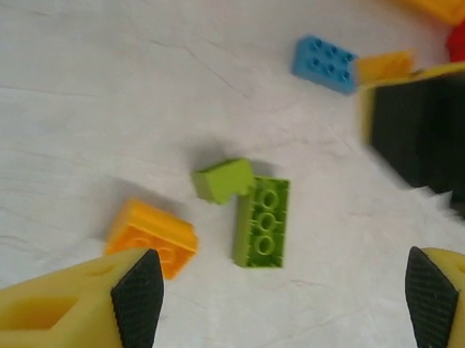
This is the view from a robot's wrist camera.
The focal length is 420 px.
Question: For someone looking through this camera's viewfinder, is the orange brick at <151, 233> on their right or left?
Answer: left

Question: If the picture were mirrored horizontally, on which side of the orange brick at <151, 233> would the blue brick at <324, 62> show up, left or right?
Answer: left

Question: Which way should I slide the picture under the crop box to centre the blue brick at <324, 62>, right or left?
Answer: left

